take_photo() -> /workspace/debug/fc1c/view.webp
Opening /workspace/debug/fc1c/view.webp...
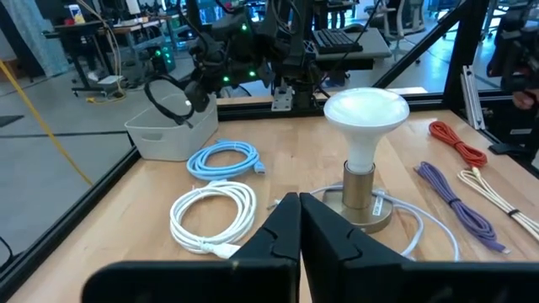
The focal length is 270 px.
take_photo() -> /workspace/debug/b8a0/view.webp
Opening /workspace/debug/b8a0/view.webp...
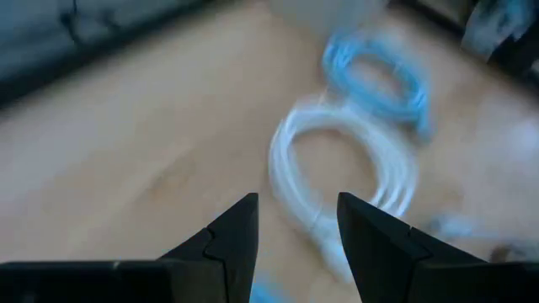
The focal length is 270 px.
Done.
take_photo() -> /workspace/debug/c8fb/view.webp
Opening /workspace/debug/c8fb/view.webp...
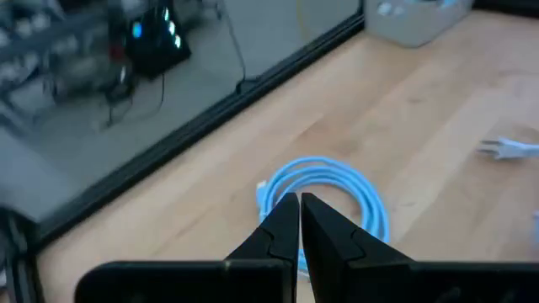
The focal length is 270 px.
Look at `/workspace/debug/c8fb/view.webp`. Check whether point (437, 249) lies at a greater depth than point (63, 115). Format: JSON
{"result": false}
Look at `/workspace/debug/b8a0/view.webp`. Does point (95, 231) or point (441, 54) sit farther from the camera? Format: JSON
{"result": "point (441, 54)"}
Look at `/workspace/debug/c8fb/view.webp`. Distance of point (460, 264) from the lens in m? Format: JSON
{"result_m": 0.035}
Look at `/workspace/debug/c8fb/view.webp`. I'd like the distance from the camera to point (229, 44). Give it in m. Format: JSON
{"result_m": 2.403}
